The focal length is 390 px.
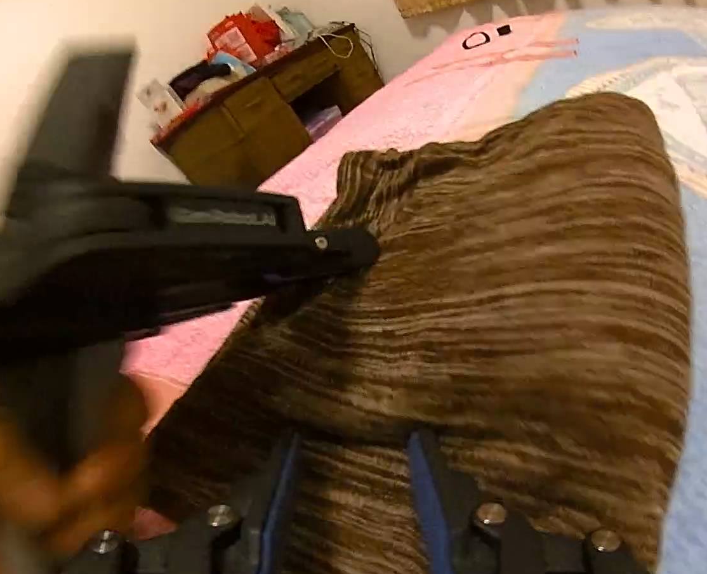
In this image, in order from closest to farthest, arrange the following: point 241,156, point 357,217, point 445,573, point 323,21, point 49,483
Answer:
1. point 445,573
2. point 49,483
3. point 357,217
4. point 241,156
5. point 323,21

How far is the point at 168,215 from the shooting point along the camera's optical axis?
0.097m

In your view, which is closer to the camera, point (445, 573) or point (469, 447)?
point (445, 573)

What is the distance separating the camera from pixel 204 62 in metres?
1.460

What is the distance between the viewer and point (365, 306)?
0.466 feet

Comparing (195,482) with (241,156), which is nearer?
(195,482)

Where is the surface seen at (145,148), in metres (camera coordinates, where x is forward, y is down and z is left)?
(1.557, -0.680, 0.956)

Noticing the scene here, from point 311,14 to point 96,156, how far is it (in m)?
2.350

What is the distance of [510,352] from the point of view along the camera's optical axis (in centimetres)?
9.8

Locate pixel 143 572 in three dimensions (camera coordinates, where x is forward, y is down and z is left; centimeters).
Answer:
(5.5, 5.7, 4.4)

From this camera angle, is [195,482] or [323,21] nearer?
[195,482]

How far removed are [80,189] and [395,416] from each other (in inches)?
4.24

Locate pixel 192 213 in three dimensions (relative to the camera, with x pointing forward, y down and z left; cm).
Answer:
(10.4, -2.2, 4.6)

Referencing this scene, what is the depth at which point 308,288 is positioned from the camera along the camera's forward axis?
16.4 centimetres

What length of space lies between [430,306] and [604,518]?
84mm

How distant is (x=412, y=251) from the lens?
0.155 metres

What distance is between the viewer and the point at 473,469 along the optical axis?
0.301 feet

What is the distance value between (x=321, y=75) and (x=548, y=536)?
192.8 centimetres

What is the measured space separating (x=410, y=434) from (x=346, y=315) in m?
0.052

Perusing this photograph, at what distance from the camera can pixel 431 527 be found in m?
0.072

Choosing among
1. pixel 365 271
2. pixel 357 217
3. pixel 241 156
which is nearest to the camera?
pixel 365 271

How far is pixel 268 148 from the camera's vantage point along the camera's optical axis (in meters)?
1.473

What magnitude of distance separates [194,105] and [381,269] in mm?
1596
